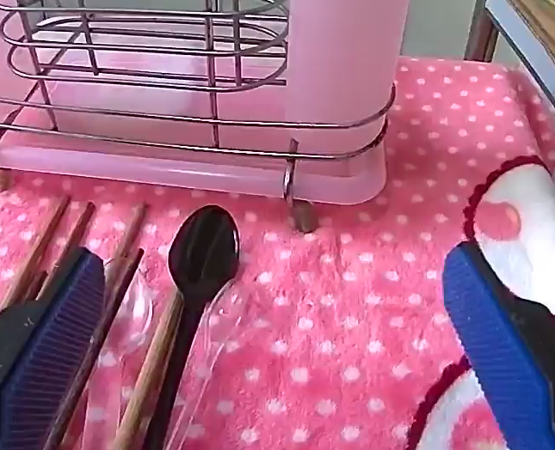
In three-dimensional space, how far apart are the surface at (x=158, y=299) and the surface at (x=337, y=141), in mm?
118
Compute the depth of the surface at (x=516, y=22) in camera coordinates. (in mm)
465
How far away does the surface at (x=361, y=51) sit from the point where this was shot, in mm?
223
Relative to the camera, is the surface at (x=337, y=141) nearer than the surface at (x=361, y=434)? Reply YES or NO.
NO
